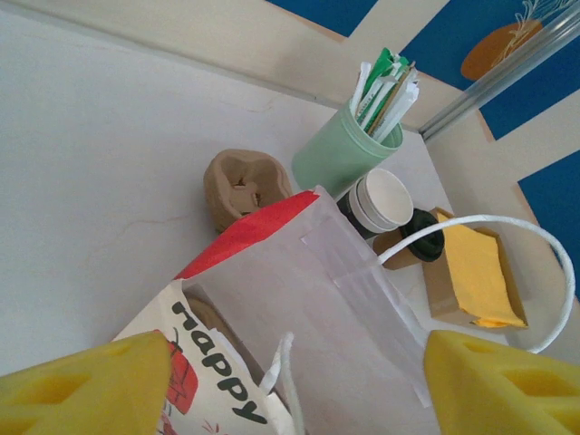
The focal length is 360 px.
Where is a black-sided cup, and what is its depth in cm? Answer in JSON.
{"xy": [385, 194], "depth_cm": 48.9}
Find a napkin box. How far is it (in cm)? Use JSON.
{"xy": [476, 273], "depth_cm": 69.3}
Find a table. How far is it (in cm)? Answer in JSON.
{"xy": [91, 136], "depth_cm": 44.2}
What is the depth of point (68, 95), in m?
0.451
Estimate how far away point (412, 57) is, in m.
0.729
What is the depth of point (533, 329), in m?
0.736
